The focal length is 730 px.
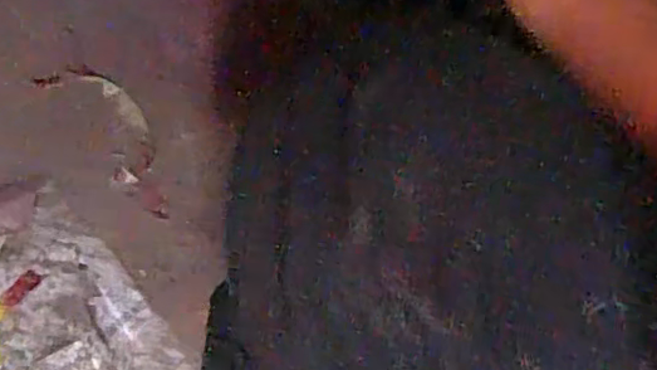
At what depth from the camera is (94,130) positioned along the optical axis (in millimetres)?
724

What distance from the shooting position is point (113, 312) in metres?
0.661

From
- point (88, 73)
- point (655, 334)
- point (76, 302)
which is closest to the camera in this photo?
point (655, 334)

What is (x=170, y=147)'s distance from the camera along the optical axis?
72.2 centimetres

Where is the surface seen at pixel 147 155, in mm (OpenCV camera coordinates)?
(-180, -30, 715)

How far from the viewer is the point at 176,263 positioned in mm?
682

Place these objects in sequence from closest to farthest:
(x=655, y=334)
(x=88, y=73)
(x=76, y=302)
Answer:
(x=655, y=334)
(x=76, y=302)
(x=88, y=73)

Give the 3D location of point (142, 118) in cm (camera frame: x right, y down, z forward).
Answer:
(-18.8, -6.7, 72.8)

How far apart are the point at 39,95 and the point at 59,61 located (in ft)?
0.165

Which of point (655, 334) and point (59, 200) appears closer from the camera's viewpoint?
point (655, 334)

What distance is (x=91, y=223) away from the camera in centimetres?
68.9

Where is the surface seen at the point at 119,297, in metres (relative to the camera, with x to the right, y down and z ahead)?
(-0.191, 0.102, 0.666)

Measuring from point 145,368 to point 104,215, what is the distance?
5.85 inches

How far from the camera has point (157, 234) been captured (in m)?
0.690

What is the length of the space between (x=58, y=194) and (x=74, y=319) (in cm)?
12.3

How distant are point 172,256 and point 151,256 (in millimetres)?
20

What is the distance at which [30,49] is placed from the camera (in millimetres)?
769

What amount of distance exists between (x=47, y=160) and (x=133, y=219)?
0.357 feet

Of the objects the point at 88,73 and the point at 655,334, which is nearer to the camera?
the point at 655,334

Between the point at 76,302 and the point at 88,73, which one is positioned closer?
the point at 76,302

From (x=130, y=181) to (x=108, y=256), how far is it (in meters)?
0.075

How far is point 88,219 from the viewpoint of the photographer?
0.691 m

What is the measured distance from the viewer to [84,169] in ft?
2.326
